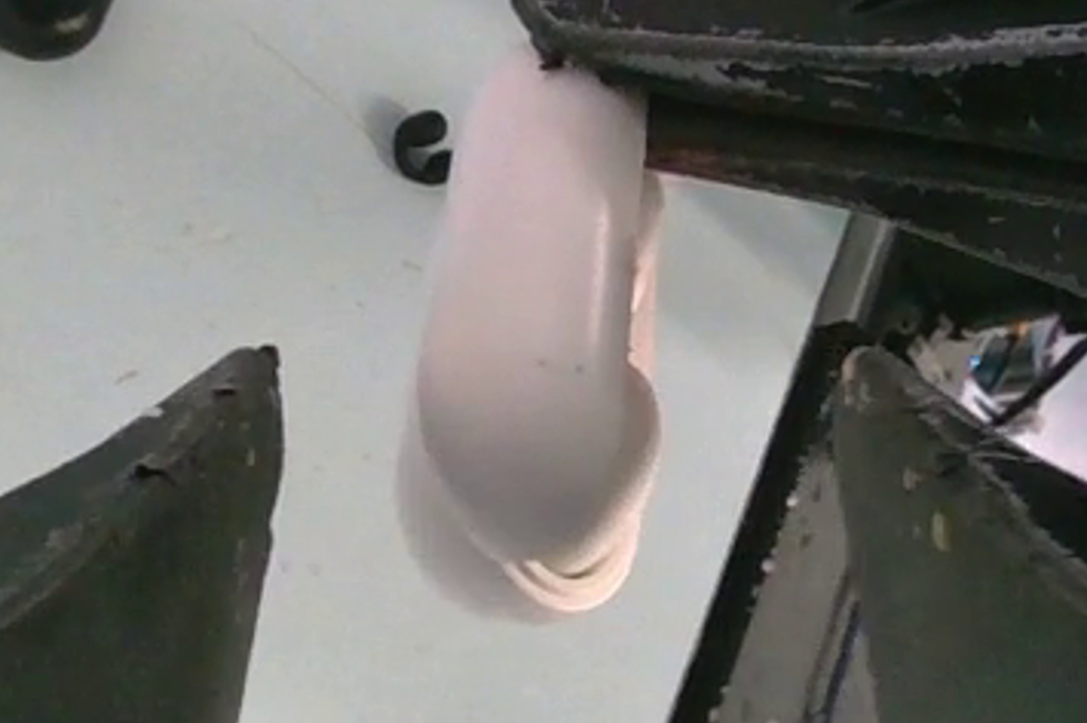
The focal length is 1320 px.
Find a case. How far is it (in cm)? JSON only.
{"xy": [528, 396], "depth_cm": 13.1}
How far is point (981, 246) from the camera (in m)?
0.149
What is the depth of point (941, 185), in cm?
14.5
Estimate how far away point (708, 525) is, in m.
0.529
